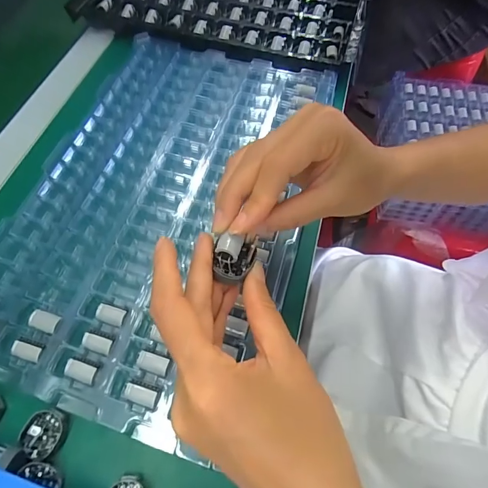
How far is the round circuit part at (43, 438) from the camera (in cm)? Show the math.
Opposite edges: (61, 411), (29, 458)
Physical size ≈ 3.7 cm
Apparent size = sqrt((61 - 29)^2 + (458 - 411)^2) = 57 px
Focal length ≈ 380 px
Distance from the camera = focal length * physical size / apparent size = 380 * 3.7 / 57 = 24.7 cm
